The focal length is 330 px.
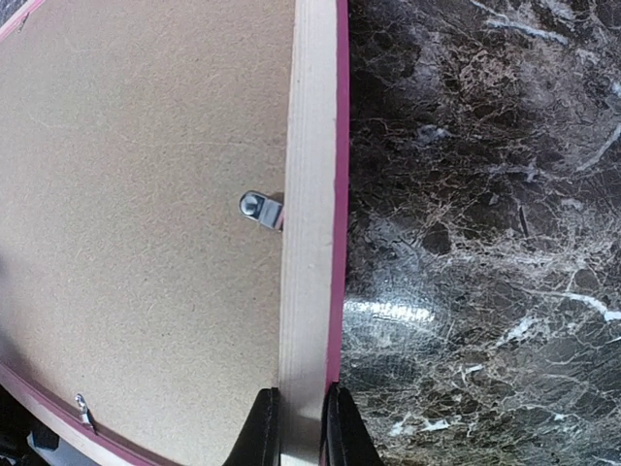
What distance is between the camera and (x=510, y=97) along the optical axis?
0.441ft

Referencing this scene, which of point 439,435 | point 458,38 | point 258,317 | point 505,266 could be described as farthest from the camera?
point 439,435

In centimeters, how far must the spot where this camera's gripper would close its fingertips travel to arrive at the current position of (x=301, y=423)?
1.1

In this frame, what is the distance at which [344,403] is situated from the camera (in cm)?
7.7

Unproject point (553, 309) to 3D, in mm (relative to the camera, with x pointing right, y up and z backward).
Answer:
(147, -44, -152)

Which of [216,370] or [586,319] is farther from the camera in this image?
[586,319]

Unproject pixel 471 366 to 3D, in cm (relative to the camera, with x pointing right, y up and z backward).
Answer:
(10.4, -8.2, -17.5)

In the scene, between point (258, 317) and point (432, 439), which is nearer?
point (258, 317)

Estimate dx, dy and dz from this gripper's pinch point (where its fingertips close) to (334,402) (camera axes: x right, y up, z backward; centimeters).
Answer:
(0.8, 0.8, 1.5)

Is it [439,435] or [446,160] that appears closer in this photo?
[446,160]

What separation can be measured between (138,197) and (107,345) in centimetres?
7.3

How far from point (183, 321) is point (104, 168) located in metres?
0.08

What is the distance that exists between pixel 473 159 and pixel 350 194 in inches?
2.65

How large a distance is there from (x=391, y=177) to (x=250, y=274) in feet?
0.30

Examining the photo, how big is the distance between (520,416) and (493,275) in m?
0.12

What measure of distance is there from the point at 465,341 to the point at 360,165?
0.390 feet

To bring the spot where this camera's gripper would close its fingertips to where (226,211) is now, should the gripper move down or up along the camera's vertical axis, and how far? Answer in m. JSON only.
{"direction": "up", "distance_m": 0.060}

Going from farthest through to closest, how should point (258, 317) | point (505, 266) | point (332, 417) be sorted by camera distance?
1. point (505, 266)
2. point (258, 317)
3. point (332, 417)

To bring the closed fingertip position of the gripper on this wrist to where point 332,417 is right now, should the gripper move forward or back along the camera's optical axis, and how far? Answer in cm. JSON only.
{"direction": "back", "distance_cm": 2.1}

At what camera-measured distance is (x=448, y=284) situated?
0.17 m

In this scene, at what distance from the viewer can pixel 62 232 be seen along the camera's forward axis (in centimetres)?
14.5

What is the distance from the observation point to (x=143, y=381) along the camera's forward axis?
12.7 cm

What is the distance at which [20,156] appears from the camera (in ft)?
0.54

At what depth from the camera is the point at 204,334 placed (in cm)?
12.0

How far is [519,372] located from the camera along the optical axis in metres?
0.17

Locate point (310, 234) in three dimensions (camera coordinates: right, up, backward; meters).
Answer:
(0.002, 0.000, -0.085)

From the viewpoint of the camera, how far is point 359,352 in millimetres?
194
